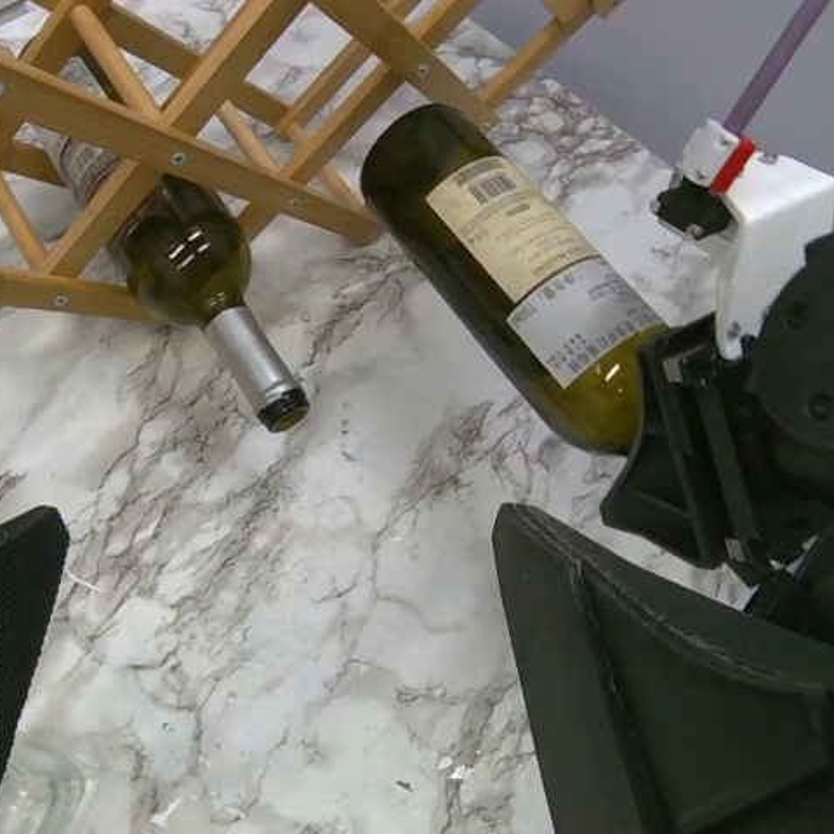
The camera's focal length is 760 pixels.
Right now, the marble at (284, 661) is 30 cm from the gripper tips.
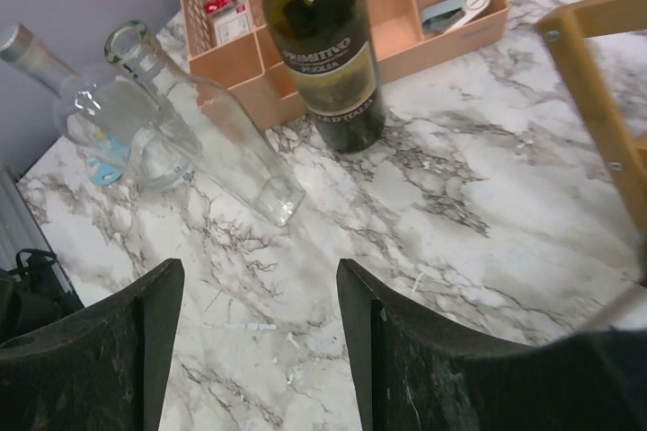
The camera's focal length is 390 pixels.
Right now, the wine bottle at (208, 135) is 15 cm from the gripper tips.
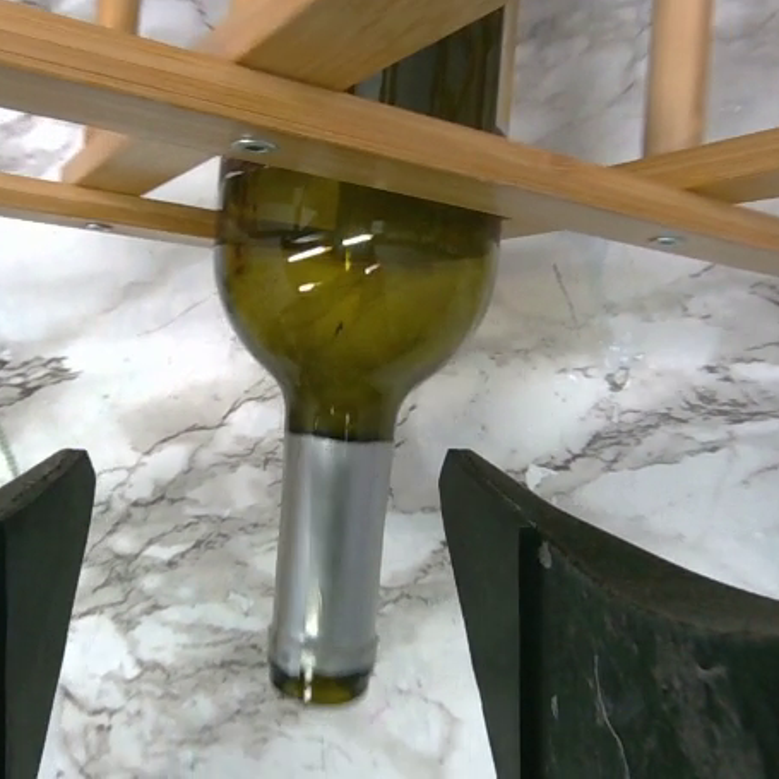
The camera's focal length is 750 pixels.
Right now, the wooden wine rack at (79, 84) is 8 cm from the gripper tips.
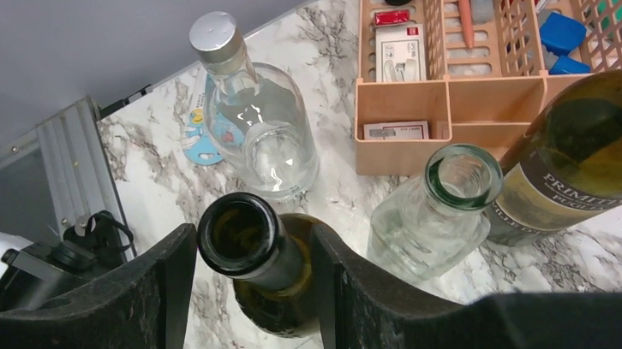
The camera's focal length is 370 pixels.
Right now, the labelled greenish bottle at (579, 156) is 19 cm from the gripper tips.
